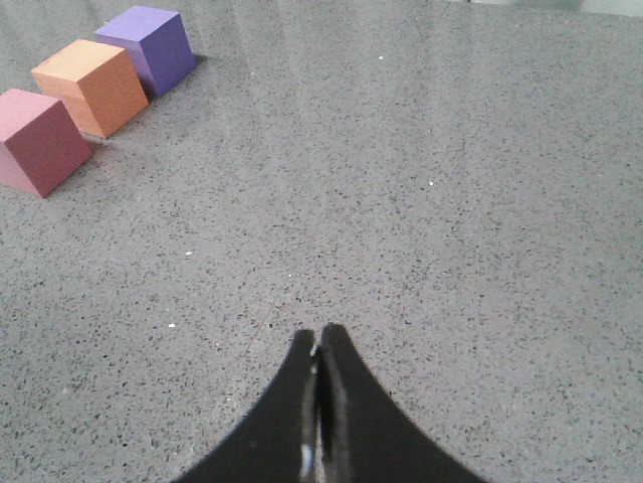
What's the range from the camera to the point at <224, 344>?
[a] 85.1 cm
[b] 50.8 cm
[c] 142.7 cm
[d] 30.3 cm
d

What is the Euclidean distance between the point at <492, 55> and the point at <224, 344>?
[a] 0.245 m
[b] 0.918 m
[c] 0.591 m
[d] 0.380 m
d

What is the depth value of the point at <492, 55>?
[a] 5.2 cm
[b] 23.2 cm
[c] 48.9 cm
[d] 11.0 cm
c

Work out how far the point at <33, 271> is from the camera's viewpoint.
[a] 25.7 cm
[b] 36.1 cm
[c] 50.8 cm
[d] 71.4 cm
b

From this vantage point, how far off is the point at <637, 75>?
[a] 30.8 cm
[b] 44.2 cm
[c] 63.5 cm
b

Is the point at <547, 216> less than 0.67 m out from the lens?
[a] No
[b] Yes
b

